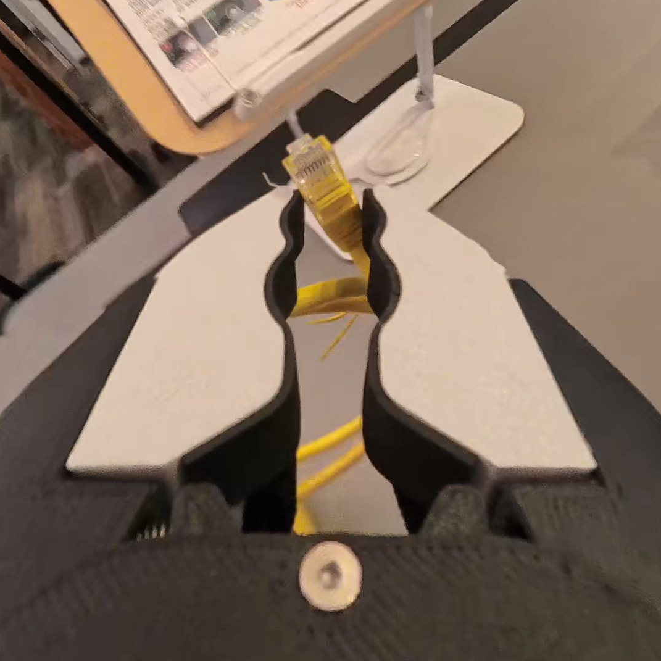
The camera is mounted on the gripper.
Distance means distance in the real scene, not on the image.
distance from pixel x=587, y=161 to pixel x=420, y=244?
Close to 37.4 cm.
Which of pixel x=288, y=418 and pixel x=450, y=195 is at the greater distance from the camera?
Farther: pixel x=450, y=195
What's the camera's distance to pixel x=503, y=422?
The camera is 7.1 cm from pixel x=503, y=422.
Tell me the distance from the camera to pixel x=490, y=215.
That's 41.2 cm.
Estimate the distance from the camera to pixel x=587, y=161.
39.3 cm from the camera.
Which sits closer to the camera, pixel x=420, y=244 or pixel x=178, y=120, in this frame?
Pixel x=420, y=244 sits closer.
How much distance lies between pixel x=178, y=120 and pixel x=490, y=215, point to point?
That's roughly 26.6 cm.
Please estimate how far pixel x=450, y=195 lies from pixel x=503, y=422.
Straight line: 40.6 cm.
